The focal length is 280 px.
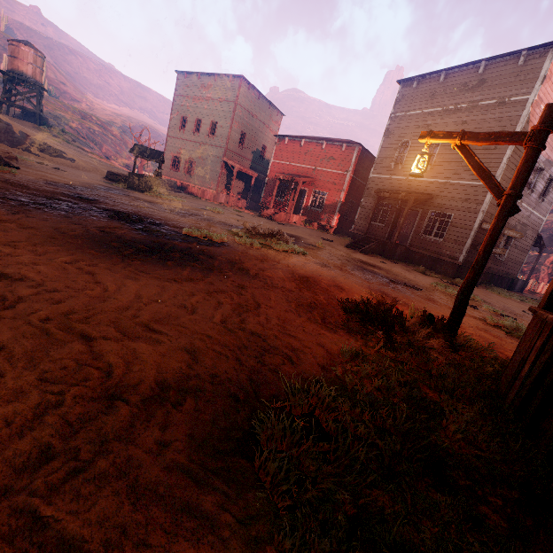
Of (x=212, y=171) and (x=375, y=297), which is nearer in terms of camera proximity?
(x=375, y=297)

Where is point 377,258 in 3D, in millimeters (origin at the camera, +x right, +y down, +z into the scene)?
(5406, -986, 15194)

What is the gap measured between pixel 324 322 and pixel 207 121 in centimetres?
2885

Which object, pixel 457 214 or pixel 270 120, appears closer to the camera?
pixel 457 214

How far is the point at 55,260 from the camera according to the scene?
318 centimetres

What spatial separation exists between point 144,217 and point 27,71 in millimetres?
31100

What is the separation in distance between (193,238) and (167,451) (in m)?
5.80

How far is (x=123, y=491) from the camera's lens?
1171 millimetres

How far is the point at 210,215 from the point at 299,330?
10.0 metres

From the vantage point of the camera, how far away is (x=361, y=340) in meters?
3.44

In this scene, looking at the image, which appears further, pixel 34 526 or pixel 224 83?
pixel 224 83

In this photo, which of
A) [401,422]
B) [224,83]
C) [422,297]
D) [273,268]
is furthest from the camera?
[224,83]

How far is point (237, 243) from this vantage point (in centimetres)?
788

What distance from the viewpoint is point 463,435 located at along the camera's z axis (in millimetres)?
2007

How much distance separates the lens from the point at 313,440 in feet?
5.62

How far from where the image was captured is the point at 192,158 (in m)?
28.2

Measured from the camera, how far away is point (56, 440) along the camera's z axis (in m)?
1.28

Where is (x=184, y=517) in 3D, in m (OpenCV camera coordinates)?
(-0.37, 0.96, 1.15)

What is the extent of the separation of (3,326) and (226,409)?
5.25 ft

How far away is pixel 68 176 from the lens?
12419mm

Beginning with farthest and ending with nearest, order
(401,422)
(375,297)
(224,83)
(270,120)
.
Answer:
1. (270,120)
2. (224,83)
3. (375,297)
4. (401,422)

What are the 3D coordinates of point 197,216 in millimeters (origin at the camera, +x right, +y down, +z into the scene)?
(-2998, -2270, 10731)

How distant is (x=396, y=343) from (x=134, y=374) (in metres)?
2.74
